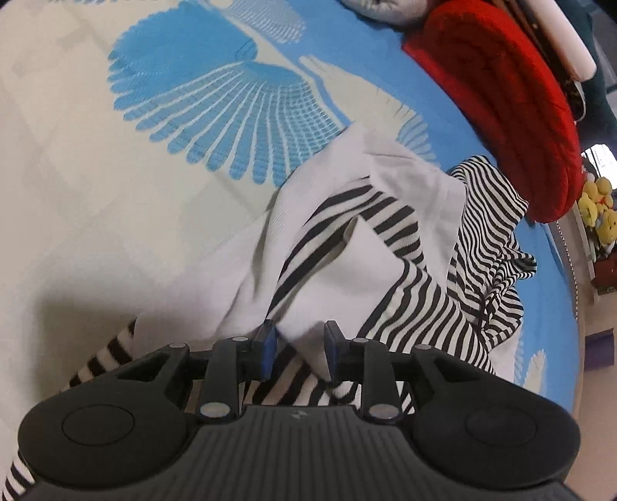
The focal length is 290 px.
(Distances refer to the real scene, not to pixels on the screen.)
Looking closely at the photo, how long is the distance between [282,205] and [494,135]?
575 mm

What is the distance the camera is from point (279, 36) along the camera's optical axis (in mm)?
249

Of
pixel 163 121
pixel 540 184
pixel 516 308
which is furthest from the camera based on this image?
pixel 540 184

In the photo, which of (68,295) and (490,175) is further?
(490,175)

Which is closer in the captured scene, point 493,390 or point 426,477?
point 426,477

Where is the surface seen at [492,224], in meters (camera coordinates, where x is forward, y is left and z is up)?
(0.342, -0.273, 0.047)

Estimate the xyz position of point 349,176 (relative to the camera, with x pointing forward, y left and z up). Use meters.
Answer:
(0.225, -0.039, 0.066)

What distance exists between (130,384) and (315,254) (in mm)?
142

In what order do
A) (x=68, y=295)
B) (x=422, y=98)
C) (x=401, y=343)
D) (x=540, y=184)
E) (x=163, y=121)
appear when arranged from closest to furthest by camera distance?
(x=68, y=295) → (x=163, y=121) → (x=401, y=343) → (x=422, y=98) → (x=540, y=184)

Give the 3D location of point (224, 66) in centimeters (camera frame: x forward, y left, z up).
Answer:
(19.9, 6.7, 16.5)

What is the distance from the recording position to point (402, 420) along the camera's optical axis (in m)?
0.055

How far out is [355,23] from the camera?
0.370m

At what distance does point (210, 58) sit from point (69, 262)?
0.198 meters

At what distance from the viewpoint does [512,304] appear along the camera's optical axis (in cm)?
32.5

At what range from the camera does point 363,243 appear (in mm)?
179

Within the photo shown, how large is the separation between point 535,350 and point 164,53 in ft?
2.375

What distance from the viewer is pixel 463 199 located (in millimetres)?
263

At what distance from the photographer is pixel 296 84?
235 mm

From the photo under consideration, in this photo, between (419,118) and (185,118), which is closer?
(185,118)

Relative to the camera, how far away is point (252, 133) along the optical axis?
7.71 inches

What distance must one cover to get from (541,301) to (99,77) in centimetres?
82.3

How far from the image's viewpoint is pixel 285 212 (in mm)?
182

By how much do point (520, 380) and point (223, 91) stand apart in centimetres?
57.8
